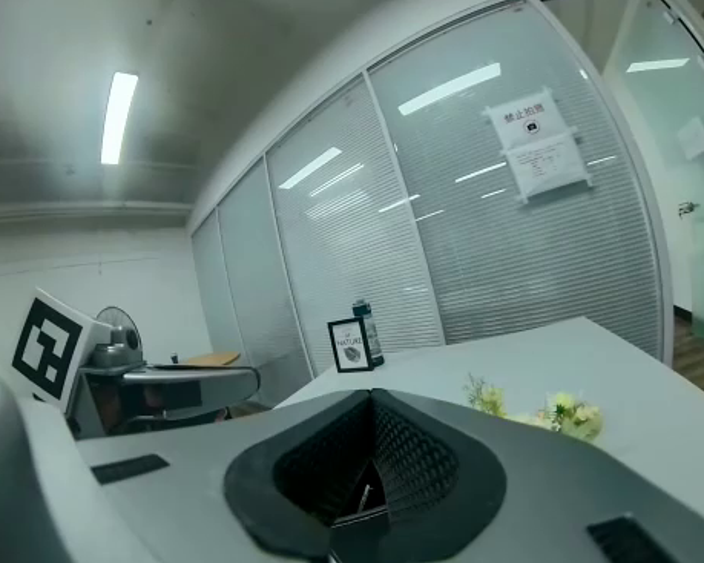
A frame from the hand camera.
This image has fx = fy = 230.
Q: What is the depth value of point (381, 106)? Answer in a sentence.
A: From the viewpoint of this photo, point (381, 106) is 3.8ft away.
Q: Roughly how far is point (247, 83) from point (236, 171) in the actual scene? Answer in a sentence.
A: The straight-line distance between point (247, 83) and point (236, 171) is 3.3ft.
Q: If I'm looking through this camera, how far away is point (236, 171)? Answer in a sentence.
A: Along the camera's viewing axis, point (236, 171) is 7.1ft out.
